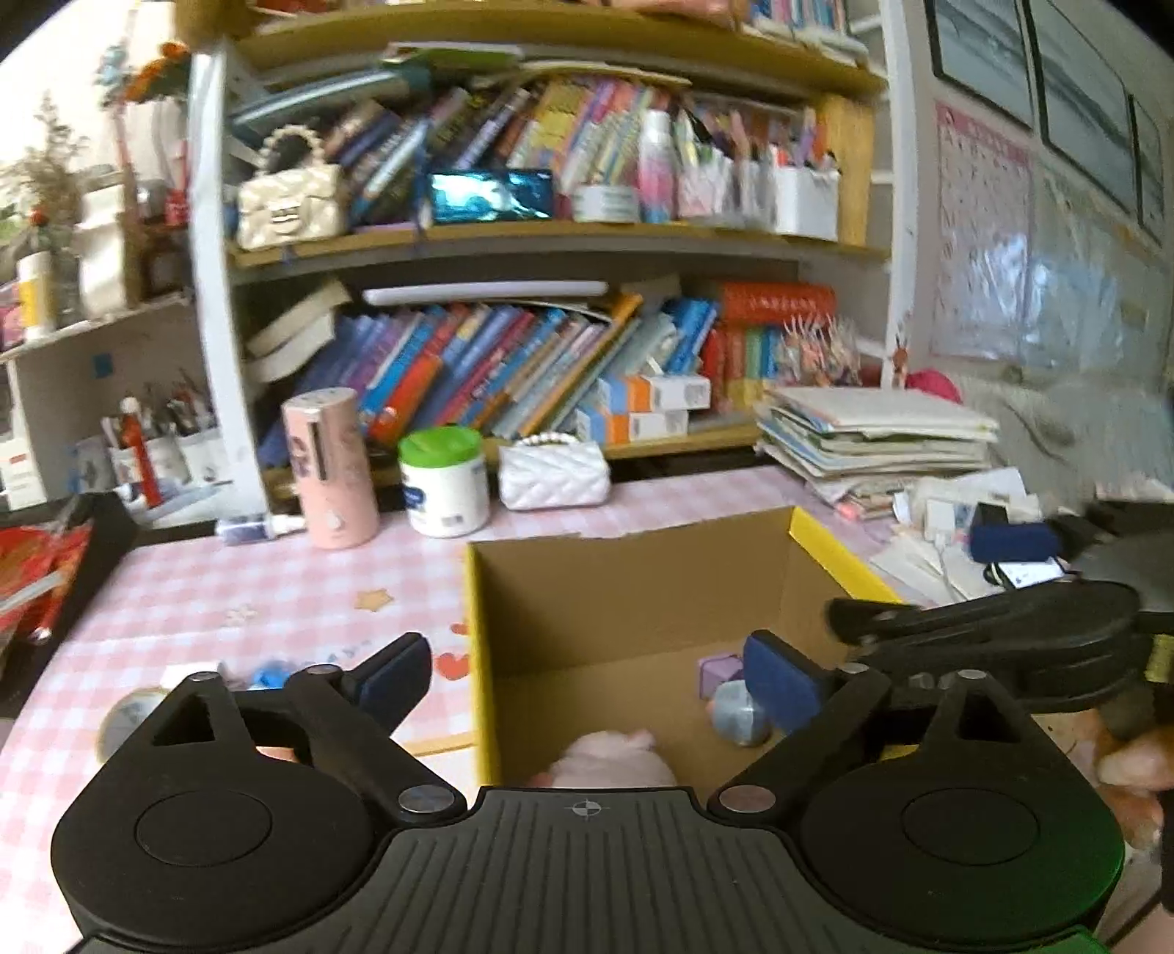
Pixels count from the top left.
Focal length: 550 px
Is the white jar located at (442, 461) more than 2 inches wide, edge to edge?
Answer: yes
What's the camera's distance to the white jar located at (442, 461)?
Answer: roughly 54.2 centimetres
